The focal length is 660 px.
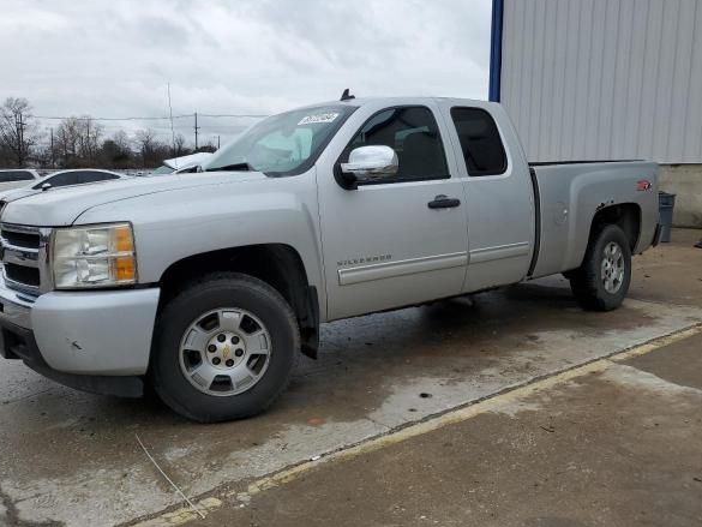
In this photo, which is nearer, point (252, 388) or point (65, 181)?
point (252, 388)

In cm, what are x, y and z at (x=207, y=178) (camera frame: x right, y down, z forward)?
(-84, -50, 384)

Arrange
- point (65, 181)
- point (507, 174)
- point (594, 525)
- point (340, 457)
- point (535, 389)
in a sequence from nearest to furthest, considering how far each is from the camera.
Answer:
point (594, 525) < point (340, 457) < point (535, 389) < point (507, 174) < point (65, 181)

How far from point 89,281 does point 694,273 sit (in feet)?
26.1

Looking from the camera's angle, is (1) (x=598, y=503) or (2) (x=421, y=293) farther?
(2) (x=421, y=293)

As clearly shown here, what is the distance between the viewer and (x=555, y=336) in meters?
5.52

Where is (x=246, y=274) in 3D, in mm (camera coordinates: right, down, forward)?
(-616, 64, 3909)

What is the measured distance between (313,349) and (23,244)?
1.77 metres

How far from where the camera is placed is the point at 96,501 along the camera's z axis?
2.94 meters

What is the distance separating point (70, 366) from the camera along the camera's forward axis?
3307mm

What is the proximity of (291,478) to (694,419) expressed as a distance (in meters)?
2.30

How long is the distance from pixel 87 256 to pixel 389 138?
7.07ft

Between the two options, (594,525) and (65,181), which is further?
(65,181)

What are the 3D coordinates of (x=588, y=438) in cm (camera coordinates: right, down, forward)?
(125, 92, 350)

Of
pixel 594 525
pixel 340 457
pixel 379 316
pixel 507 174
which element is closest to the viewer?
pixel 594 525

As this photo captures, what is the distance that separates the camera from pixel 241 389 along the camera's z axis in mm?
3727

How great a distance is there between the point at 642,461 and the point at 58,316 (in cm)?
293

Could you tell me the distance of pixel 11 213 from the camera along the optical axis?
3780mm

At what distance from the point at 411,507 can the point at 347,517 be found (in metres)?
0.28

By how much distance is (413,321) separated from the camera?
6.24 meters

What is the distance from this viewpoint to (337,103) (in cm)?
468

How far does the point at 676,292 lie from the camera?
742 cm

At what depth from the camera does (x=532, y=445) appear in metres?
3.42
